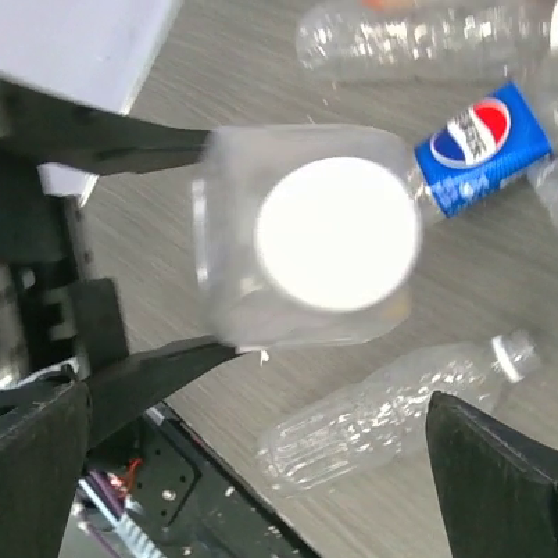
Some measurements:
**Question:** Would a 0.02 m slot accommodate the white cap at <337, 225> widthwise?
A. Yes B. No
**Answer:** B

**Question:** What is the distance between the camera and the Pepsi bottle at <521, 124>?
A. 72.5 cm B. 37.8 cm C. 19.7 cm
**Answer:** B

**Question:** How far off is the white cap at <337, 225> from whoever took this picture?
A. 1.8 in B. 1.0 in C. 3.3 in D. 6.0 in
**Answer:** D

